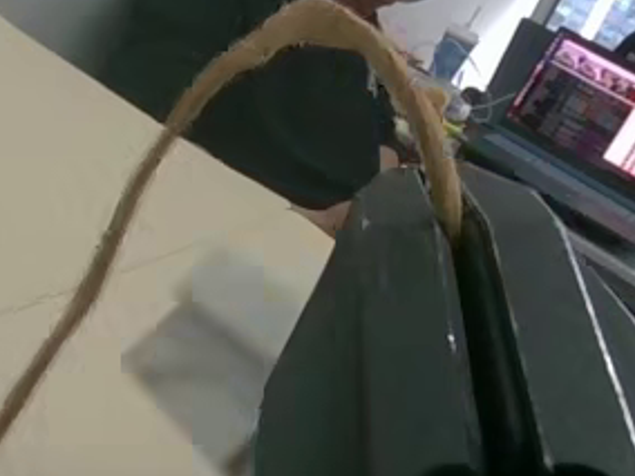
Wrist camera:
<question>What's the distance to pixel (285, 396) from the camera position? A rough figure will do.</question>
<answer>7 cm</answer>
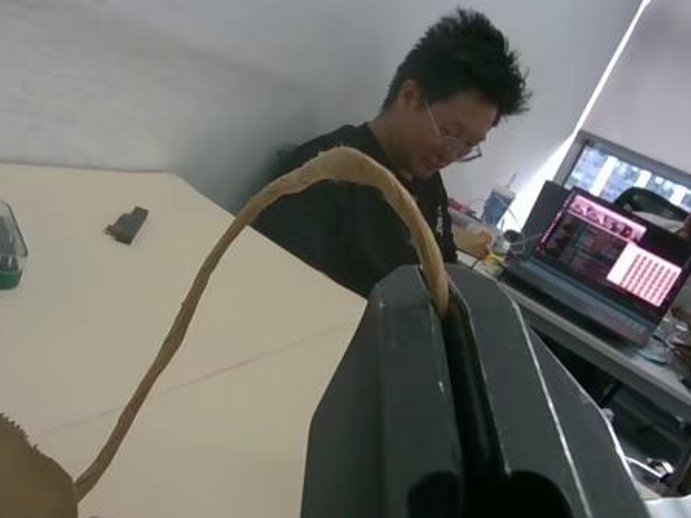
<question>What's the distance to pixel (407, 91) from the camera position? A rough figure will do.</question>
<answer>105 cm</answer>
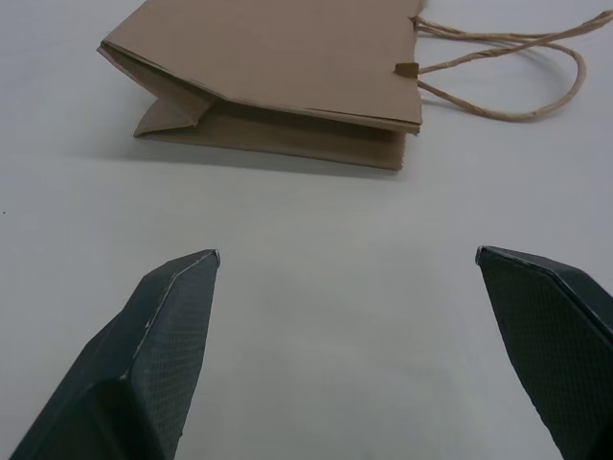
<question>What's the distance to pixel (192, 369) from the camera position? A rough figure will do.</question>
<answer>8 cm</answer>
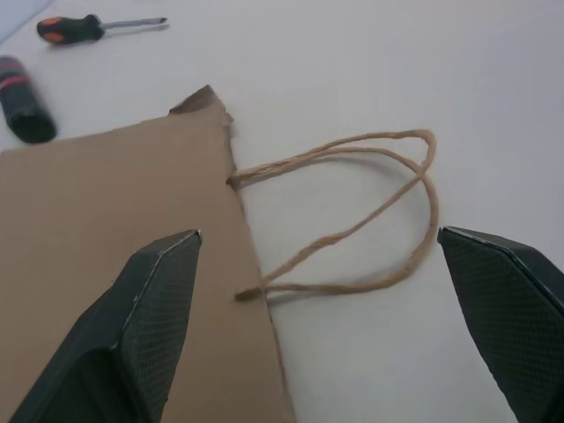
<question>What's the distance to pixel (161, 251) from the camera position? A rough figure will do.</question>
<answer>7 cm</answer>
